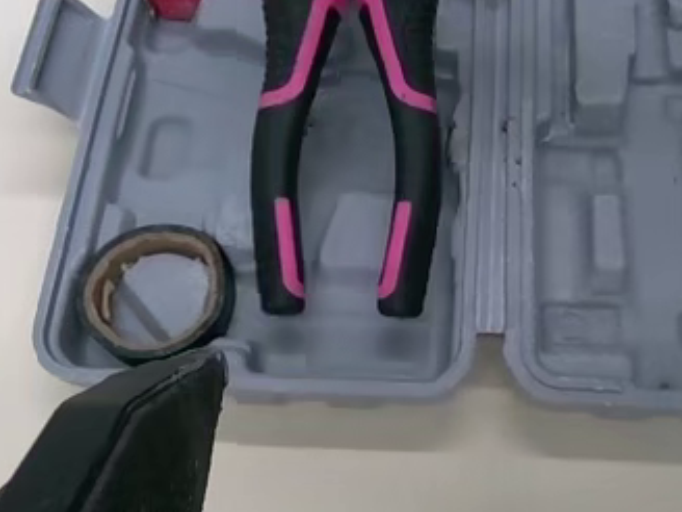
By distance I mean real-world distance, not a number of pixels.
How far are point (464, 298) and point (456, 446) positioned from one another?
41 mm

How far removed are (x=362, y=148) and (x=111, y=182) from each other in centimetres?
7.6

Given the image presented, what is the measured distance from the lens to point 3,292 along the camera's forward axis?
0.854 ft

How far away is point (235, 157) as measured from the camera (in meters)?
0.259

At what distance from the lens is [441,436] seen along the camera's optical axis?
0.223 meters

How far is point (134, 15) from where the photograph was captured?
279 mm

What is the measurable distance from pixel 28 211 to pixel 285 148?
9.8 cm

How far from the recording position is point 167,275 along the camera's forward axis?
0.243m

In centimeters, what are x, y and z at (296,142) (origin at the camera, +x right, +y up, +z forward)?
(-1.1, 3.0, 22.6)

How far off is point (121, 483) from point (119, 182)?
20.1 cm

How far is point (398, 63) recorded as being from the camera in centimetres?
22.4

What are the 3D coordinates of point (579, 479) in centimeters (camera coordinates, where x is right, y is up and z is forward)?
(6.5, -6.1, 21.3)

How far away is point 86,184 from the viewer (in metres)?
0.252

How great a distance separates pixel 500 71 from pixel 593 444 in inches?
4.59

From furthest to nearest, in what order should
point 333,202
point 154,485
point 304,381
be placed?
1. point 333,202
2. point 304,381
3. point 154,485

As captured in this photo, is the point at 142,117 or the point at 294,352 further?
the point at 142,117

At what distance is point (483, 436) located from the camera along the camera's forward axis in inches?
8.71

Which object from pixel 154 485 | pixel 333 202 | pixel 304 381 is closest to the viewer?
pixel 154 485

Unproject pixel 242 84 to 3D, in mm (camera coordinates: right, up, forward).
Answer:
(-31, 55, 272)

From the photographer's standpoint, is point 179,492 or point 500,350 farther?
point 500,350

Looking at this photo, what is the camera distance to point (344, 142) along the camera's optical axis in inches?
10.23

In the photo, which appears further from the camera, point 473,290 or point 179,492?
point 473,290

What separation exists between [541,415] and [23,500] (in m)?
0.177
